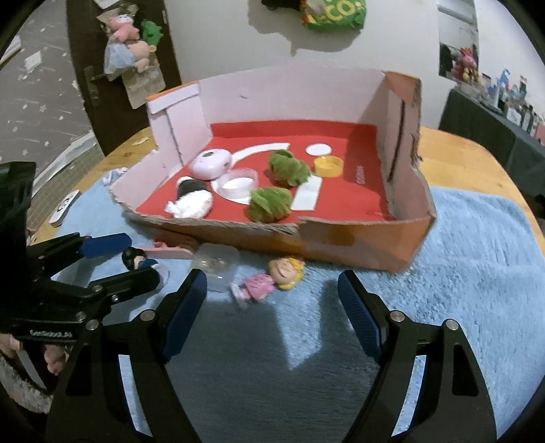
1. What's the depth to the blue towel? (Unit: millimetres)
The depth of the blue towel is 96 millimetres.
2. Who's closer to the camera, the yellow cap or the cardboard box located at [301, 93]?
When the yellow cap and the cardboard box located at [301, 93] are compared by distance to the camera, the closer is the yellow cap.
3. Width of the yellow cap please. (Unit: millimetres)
The true width of the yellow cap is 30 millimetres.
